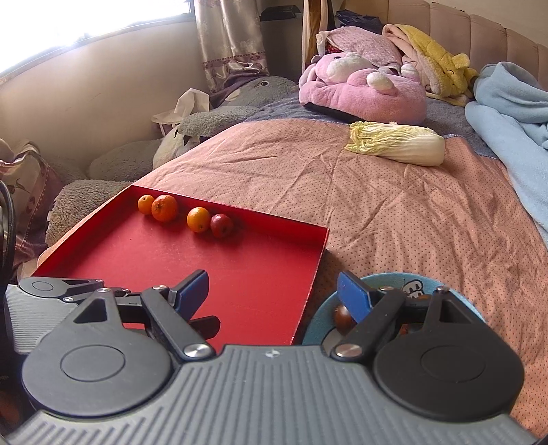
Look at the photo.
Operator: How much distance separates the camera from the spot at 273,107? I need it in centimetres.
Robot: 81.9 cm
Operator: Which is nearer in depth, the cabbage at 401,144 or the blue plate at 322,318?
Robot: the blue plate
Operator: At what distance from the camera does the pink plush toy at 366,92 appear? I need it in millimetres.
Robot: 537 mm
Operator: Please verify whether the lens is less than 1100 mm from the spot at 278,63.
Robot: no
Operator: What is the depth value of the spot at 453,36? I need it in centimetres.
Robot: 109.0 cm
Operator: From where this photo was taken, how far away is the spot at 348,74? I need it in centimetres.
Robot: 59.9 cm
